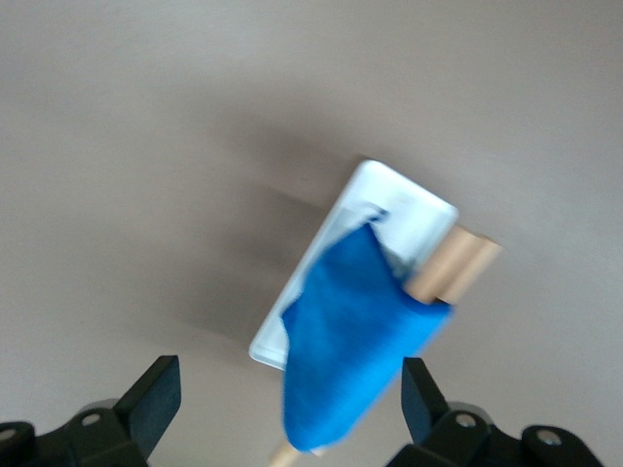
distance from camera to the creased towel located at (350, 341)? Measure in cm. Depth: 27.2 cm.
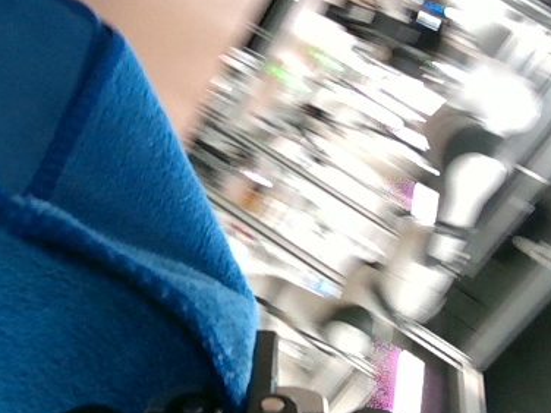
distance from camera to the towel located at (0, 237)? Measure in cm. Depth: 17.7 cm.
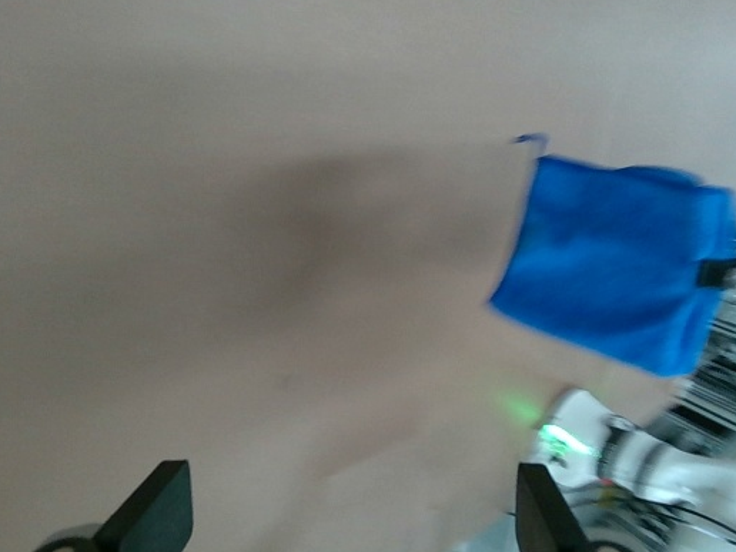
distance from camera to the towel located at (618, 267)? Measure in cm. Depth: 42.9 cm.
